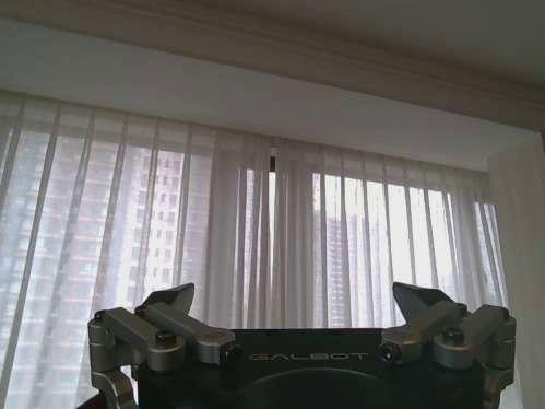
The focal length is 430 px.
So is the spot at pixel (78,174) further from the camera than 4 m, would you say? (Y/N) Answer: N.
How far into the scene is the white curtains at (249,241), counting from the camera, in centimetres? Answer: 262.6 cm.
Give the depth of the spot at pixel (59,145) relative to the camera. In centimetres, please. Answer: 238.6 cm.
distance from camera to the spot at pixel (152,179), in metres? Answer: 2.508 m.
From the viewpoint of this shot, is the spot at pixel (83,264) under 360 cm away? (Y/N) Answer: Y.
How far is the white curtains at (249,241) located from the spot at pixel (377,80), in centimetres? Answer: 117.9 cm.
